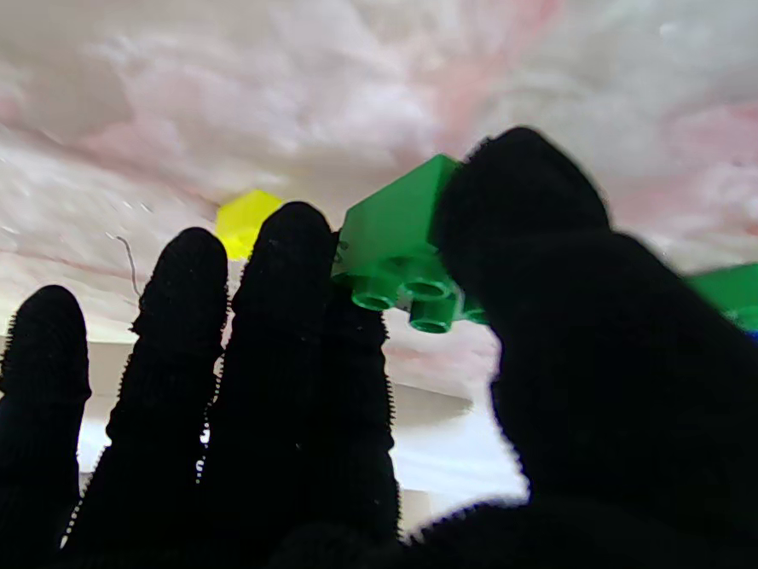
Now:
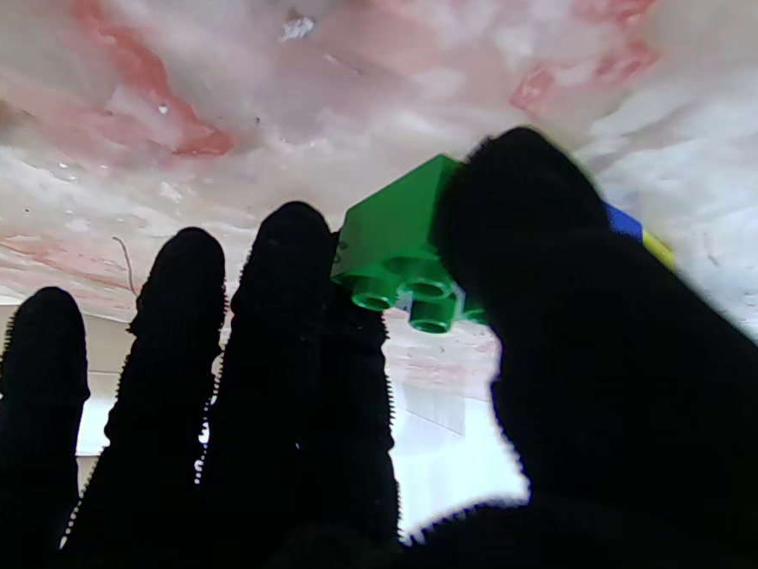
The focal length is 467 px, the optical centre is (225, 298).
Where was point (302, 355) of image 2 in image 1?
on the gripper
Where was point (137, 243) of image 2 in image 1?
hidden
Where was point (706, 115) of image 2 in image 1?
out of view
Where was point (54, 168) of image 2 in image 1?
hidden
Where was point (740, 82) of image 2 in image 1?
out of view
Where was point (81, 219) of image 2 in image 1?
hidden
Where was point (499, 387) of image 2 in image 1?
on the gripper
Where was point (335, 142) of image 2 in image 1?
hidden
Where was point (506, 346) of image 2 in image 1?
on the gripper
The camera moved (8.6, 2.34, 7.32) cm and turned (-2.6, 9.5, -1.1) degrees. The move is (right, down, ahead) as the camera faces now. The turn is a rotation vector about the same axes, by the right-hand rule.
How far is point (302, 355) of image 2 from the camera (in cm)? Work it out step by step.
Same point in image 1: it moves with the camera, so can't triangulate
Estimated depth ≈ 10.7 cm
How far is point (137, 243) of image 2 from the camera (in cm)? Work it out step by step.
Same point in image 1: hidden, so can't triangulate
Estimated depth ≈ 27.0 cm
